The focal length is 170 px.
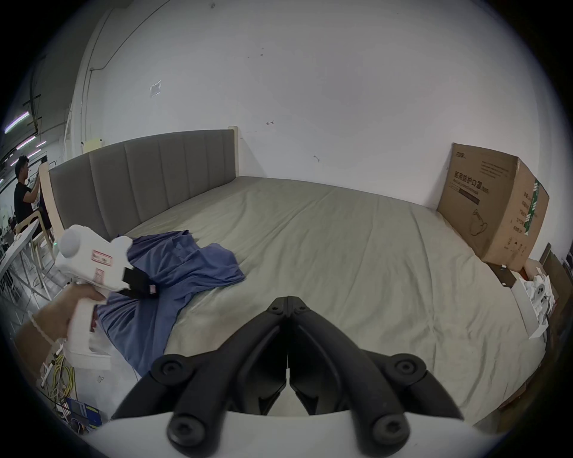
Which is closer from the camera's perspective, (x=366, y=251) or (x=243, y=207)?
(x=366, y=251)

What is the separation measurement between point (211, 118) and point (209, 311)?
1396 mm

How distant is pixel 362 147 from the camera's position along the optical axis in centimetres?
90.1

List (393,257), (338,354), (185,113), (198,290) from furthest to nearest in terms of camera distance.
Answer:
(185,113) > (393,257) > (198,290) > (338,354)

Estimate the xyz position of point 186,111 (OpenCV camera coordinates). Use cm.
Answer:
(-88.8, -104.8, 109.3)

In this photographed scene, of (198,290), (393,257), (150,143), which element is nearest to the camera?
(198,290)

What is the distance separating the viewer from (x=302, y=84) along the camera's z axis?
2.650ft

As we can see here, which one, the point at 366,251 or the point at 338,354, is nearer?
the point at 338,354

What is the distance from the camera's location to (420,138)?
2.396 ft

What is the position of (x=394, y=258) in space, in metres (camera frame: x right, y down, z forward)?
(0.318, 0.085, 0.428)

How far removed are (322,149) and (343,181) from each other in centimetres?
24.7

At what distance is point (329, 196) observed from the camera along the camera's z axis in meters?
0.852

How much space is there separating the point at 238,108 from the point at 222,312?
127.7 centimetres

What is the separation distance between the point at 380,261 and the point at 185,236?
0.570m

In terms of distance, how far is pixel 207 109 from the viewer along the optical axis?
1051 mm

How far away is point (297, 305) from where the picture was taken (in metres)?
0.095

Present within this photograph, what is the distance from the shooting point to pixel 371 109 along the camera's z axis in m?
0.765

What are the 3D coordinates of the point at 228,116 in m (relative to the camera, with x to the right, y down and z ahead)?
(-0.432, -0.848, 1.044)

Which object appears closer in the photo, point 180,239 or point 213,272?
point 213,272

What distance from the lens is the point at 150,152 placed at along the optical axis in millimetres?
510

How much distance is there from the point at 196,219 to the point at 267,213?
0.276 m

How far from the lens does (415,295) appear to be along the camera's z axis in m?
0.304

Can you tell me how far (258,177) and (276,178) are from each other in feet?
0.450
